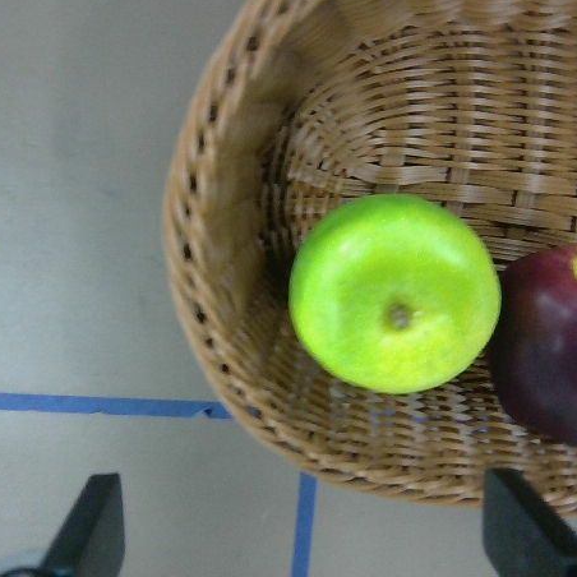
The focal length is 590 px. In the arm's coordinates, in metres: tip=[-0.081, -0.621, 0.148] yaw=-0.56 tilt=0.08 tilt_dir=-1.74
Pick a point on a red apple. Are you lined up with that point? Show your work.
Red apple: pixel (575, 347)
Where the gripper would land: (273, 351)
Offset right in the image ≈ 0.124 m
Offset up in the image ≈ 0.007 m
Image right, in the arm's axes = (cos(yaw), sin(yaw)) = (cos(-0.56), sin(-0.56)) = (0.847, -0.531)
Image up, in the arm's axes = (-sin(yaw), cos(yaw)) = (0.531, 0.847)
Move = offset right × image right + offset up × image up = 0.124 × (0.847, -0.531) + 0.007 × (0.531, 0.847) = (0.109, -0.060) m
Goal = tip + move = (-0.081, -0.621) + (0.109, -0.060) = (0.028, -0.681) m
Distance to move = √(0.109² + (-0.060)²) = 0.124 m
Lined up (within 0.02 m)? 0.124 ≥ 0.02, so no
